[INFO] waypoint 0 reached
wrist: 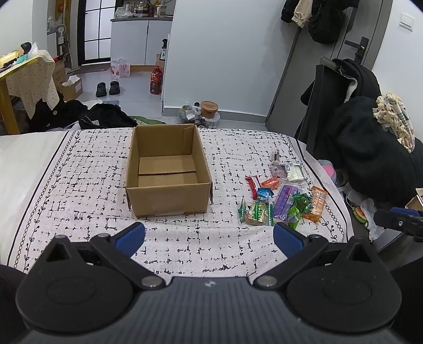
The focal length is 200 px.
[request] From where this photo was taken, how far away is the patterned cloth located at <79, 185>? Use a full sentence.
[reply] Judging by eye, the patterned cloth located at <79, 185> is 15.6 in from the camera.
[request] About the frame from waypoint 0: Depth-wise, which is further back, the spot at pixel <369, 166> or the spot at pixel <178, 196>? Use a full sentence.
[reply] Seen from the camera, of the spot at pixel <369, 166> and the spot at pixel <178, 196> the further one is the spot at pixel <369, 166>.
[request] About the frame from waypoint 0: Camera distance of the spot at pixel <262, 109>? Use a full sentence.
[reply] From the lens, the spot at pixel <262, 109> is about 63.2 in away.
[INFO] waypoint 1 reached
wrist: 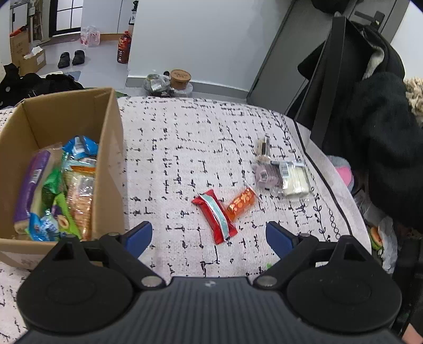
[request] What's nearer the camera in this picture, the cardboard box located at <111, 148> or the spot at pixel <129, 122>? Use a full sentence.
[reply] For the cardboard box located at <111, 148> versus the spot at pixel <129, 122>, closer to the camera is the cardboard box located at <111, 148>.
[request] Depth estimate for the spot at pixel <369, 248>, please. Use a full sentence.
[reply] The z-distance from the camera to the spot at pixel <369, 248> is 9.4 in.
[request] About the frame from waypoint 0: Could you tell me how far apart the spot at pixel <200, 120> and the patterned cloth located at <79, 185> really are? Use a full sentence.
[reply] The direct distance between the spot at pixel <200, 120> and the patterned cloth located at <79, 185> works out to 44.3 in.
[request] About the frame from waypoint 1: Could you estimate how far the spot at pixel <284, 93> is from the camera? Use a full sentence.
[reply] The spot at pixel <284, 93> is at a depth of 41.4 in.
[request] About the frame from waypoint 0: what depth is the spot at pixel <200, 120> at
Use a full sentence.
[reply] Looking through the camera, the spot at pixel <200, 120> is about 55.4 in away.
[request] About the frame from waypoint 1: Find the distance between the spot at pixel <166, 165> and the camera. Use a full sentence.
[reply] Measured from the camera, the spot at pixel <166, 165> is 10.9 in away.
